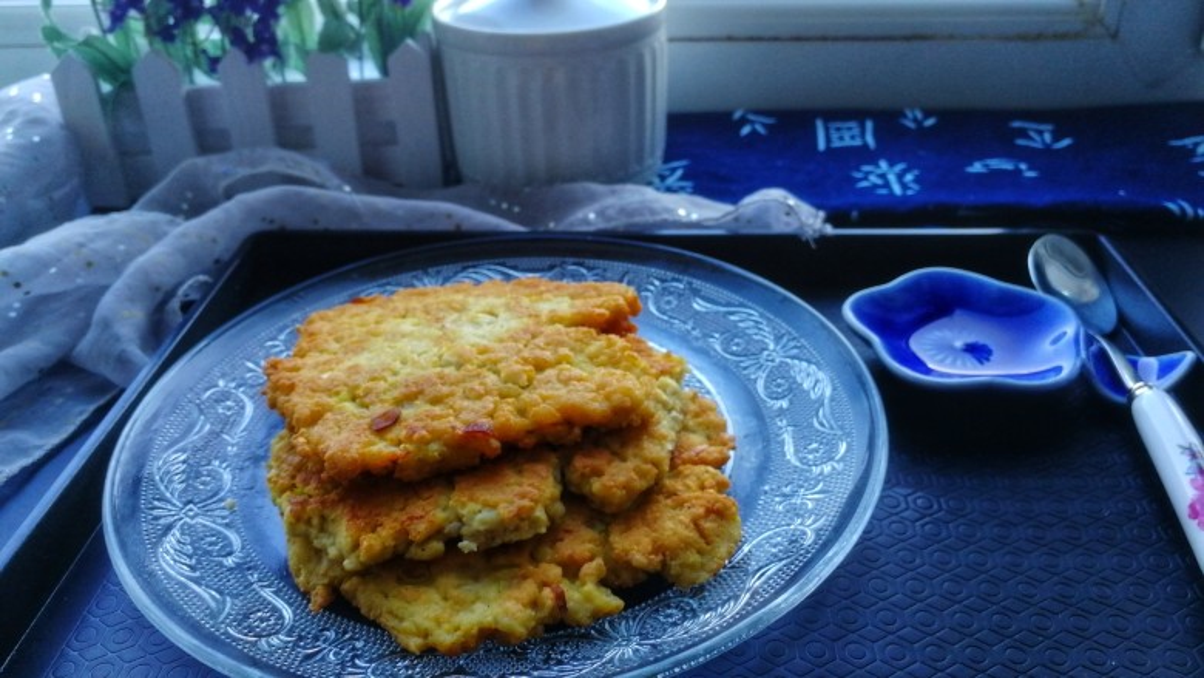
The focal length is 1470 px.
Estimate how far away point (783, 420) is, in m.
0.430
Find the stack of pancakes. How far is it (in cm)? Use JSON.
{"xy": [491, 459], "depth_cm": 39.2}
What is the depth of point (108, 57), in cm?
57.0
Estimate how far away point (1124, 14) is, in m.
0.639
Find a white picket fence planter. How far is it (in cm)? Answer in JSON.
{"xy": [255, 121], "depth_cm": 57.6}
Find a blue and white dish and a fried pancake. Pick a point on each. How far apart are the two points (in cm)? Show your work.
Blue and white dish: pixel (968, 329), depth ≈ 48.0 cm
Fried pancake: pixel (565, 558), depth ≈ 37.4 cm
Offset across the image ≈ 14.2 cm
Depth offset = 48.0 - 37.4 = 10.6 cm
Total distance = √(offset across the image² + depth offset²) = √(14.2² + 10.6²) = 17.7 cm
